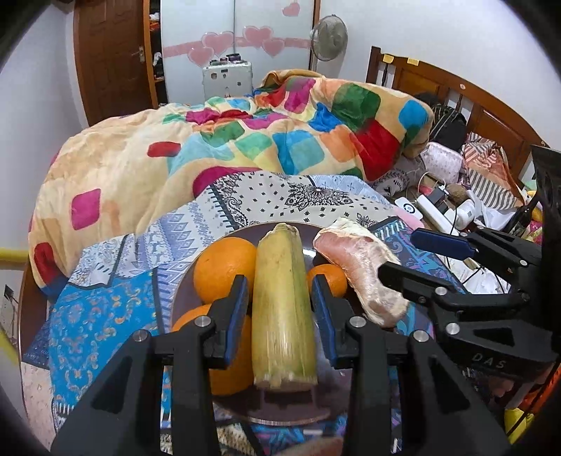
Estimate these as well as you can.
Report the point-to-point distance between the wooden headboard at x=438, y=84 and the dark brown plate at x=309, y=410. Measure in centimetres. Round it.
147 centimeters.
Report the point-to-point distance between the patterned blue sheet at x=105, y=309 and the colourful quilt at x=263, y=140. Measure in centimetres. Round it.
44 centimeters.
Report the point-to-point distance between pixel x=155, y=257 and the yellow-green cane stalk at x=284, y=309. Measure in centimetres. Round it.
28 centimeters.
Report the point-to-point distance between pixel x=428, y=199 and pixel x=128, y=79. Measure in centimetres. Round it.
264 centimeters.
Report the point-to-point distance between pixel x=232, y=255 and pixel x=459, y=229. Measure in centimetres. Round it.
72 centimeters.
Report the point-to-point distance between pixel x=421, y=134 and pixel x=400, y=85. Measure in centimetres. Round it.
89 centimeters.
